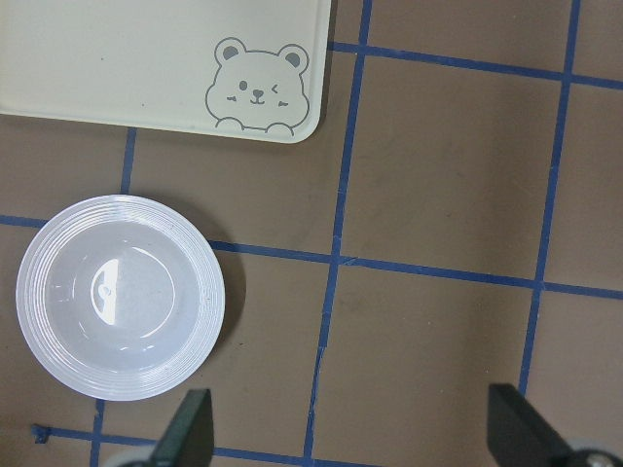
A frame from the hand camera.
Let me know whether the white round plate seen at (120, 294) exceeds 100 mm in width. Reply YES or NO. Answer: YES
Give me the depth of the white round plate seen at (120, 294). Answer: 506 mm
